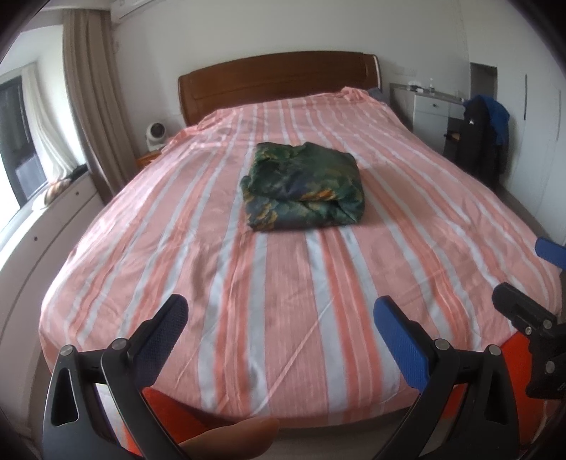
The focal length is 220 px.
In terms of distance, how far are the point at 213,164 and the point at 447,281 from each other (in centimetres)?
89.4

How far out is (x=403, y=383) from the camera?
217 mm

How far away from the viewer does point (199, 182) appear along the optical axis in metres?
0.748

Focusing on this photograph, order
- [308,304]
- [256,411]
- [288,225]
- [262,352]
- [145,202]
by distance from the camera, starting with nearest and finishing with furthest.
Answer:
[256,411] → [262,352] → [308,304] → [288,225] → [145,202]

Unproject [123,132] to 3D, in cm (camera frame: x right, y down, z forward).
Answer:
(-165.0, -102.7, 168.1)

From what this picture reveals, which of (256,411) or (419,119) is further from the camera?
(419,119)

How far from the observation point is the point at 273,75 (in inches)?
60.18

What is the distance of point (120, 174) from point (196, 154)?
1.377 m

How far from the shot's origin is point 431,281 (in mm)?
334

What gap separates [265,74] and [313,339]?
192.4 centimetres

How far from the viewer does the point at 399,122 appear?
4.340 feet

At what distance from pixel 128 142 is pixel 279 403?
2.527 m

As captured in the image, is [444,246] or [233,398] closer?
[233,398]

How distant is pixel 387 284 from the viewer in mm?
354

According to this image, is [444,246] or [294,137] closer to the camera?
[444,246]

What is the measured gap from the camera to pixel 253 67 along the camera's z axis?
1.492 meters

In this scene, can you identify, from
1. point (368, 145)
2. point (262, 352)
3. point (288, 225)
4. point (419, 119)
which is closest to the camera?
point (262, 352)

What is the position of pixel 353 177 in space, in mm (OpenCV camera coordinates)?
(165, -124, 492)

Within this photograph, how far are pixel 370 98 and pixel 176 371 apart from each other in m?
2.005

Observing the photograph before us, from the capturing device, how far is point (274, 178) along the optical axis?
0.502 m

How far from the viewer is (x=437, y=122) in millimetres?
1444

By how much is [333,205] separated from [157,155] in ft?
6.034

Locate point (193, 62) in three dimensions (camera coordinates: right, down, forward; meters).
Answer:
(-0.833, -1.580, 1.511)
